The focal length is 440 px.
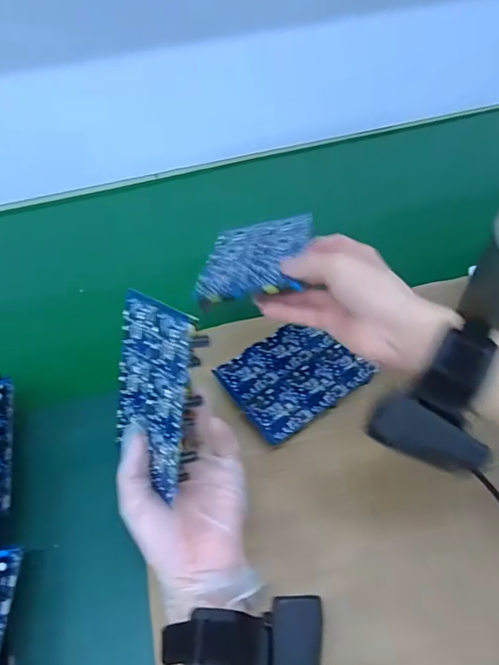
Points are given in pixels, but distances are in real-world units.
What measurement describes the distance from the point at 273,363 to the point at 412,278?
0.786m

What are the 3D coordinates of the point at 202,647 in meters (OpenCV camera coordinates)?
(-0.027, 0.184, 0.257)

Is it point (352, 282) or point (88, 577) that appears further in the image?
point (88, 577)

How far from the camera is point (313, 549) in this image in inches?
13.55

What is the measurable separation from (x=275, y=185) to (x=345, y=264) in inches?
38.88

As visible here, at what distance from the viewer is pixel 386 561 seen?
33.3 centimetres

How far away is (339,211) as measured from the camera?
115.0cm

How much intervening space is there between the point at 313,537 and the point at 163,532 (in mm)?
124

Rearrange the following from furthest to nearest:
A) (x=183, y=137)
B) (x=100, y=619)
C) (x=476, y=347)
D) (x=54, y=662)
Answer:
(x=183, y=137) → (x=100, y=619) → (x=54, y=662) → (x=476, y=347)

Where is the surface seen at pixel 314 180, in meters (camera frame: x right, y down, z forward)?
(0.169, -0.398, 1.149)

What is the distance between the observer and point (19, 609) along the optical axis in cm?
32.9

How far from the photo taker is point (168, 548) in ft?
0.954

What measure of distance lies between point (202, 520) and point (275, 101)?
1135mm

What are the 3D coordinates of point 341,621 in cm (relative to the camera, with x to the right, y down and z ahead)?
(6.7, 21.0, 32.0)

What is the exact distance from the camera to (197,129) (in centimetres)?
122.3

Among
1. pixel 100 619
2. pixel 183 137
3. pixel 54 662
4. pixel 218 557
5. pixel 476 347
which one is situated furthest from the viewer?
pixel 183 137

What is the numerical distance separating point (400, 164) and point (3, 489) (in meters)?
0.994

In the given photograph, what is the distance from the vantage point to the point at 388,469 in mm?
361

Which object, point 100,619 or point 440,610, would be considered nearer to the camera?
point 440,610

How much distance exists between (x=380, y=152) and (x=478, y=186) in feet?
0.770

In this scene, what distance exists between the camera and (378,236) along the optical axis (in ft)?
3.672

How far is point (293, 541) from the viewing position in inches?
13.66

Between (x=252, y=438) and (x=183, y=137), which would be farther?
(x=183, y=137)
